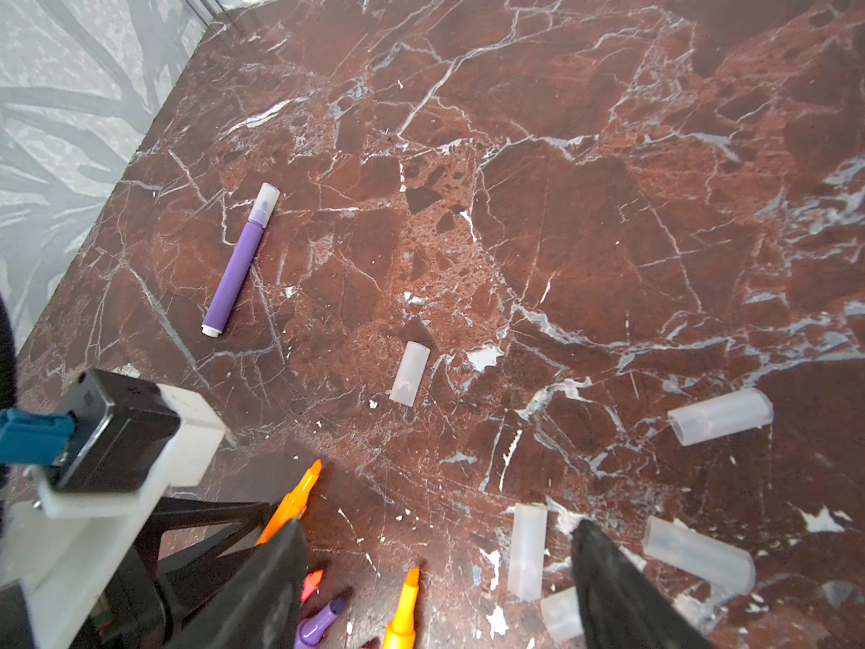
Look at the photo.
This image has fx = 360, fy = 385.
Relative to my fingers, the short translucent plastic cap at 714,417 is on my right.
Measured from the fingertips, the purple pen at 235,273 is 29.3 cm away.
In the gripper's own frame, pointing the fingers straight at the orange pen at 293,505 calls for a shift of 8.9 cm left and 10.6 cm down.
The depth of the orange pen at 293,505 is 22.7 cm.
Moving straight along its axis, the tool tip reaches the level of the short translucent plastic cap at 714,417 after 6.6 cm.
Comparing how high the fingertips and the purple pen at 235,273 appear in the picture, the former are lower.
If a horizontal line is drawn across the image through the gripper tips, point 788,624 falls below it.
